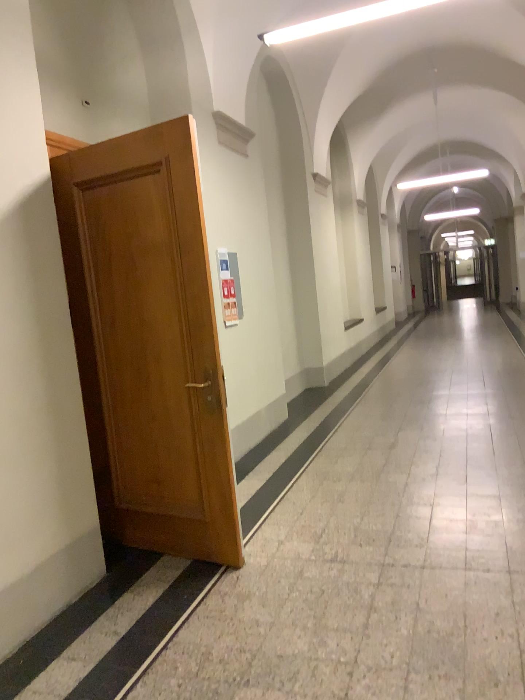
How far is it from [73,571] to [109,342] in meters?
1.27

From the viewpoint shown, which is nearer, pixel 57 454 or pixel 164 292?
pixel 57 454

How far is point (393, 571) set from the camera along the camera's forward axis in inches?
112

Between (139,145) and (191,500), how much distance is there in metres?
1.96

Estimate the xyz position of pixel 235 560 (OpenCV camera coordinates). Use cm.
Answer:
(-14, 117, 311)

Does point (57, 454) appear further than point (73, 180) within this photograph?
No

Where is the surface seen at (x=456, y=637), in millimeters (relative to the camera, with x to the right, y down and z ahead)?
(778, 1174, 2311)

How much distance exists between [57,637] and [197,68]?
4200 mm

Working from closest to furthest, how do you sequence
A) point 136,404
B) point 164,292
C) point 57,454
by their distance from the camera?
point 57,454, point 164,292, point 136,404

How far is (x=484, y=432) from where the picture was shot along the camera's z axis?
195 inches

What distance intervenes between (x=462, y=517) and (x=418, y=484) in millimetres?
592

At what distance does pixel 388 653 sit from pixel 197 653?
0.77 metres

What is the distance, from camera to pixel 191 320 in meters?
3.05

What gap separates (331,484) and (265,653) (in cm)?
189

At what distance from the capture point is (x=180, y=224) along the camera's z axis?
2992 mm

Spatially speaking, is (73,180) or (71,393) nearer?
(71,393)

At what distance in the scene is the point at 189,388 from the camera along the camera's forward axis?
123 inches

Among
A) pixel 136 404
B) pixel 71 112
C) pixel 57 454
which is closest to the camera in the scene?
pixel 57 454

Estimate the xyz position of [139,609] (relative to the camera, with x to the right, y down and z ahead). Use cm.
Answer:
(-58, 127, 275)

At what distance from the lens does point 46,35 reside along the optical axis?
3590 millimetres

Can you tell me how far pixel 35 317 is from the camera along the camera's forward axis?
9.27ft

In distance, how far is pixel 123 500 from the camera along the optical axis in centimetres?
356

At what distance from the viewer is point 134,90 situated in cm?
456
